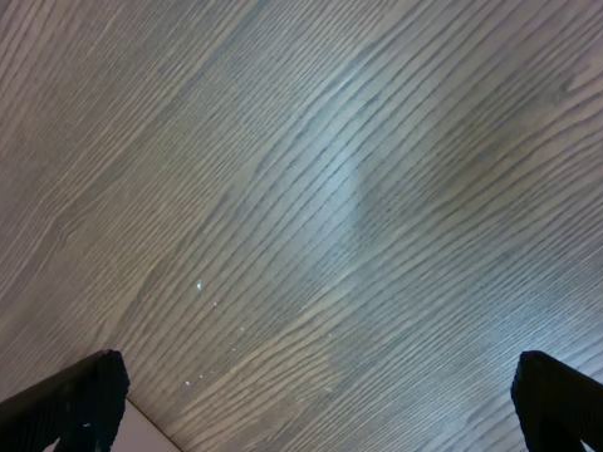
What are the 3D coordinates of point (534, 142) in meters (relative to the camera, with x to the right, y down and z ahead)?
(0.171, -0.061, 0.291)

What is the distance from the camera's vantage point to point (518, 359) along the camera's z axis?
0.326 meters

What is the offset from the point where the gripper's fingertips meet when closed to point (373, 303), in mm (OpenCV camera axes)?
(59, 31, 250)

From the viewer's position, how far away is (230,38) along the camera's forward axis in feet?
1.069

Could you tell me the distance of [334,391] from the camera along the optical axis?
1.213 feet

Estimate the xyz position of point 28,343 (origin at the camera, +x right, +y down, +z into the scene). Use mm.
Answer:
(-291, 125, 441)

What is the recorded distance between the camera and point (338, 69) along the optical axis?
0.312 metres

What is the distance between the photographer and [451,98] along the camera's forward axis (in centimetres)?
29.8

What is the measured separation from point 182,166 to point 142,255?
96 mm

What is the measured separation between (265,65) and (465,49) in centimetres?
15.1

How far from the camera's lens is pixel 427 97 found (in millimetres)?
301

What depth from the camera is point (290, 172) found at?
337 millimetres

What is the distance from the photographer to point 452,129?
0.302 metres

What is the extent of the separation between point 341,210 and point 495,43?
6.53 inches

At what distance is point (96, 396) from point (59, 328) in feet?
1.333

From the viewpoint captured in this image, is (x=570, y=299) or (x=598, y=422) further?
(x=570, y=299)

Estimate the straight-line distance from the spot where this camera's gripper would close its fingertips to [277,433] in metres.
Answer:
0.343

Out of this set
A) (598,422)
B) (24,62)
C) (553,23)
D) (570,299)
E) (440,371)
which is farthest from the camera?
(24,62)

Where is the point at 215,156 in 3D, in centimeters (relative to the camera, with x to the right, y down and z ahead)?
(-7.3, -5.9, 35.0)

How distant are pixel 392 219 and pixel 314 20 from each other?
165 mm

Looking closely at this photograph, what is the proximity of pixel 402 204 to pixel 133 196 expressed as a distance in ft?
0.786

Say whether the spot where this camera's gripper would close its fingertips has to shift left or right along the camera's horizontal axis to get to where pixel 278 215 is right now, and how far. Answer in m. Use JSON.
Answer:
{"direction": "left", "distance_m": 0.022}

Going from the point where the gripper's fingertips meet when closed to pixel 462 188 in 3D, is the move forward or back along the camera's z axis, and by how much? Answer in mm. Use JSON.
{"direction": "forward", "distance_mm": 214}

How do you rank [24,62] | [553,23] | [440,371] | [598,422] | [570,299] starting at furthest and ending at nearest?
[24,62] → [440,371] → [570,299] → [553,23] → [598,422]

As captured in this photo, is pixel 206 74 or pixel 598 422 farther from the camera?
pixel 206 74

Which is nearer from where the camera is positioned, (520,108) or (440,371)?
(520,108)

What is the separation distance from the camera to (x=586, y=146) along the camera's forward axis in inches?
11.16
